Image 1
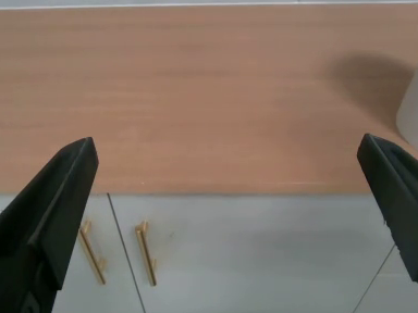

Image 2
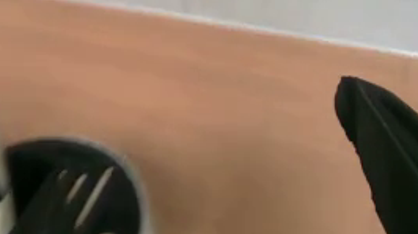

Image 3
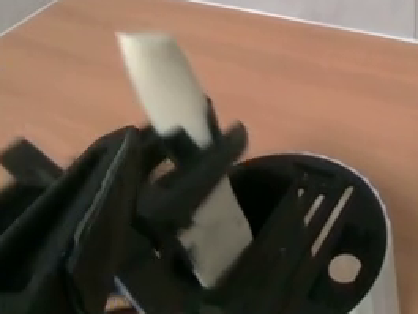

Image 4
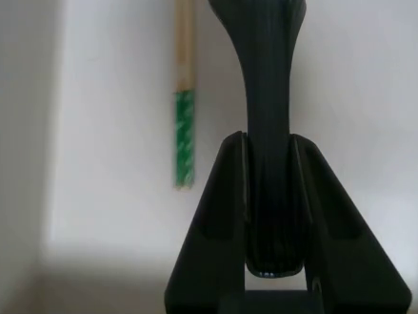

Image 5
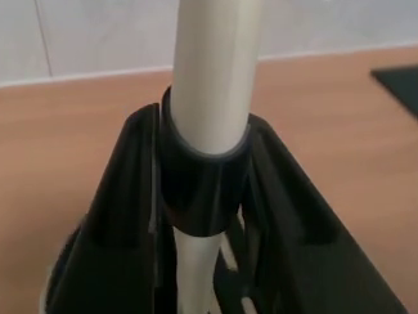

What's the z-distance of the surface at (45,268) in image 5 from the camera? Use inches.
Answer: 16.1 in.
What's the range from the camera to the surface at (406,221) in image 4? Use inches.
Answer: 9.4 in.
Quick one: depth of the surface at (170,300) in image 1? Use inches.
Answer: 26.9 in.
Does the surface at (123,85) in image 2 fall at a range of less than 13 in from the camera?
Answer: No.
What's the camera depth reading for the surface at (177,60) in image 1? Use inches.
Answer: 26.1 in.
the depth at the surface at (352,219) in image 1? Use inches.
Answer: 19.1 in.
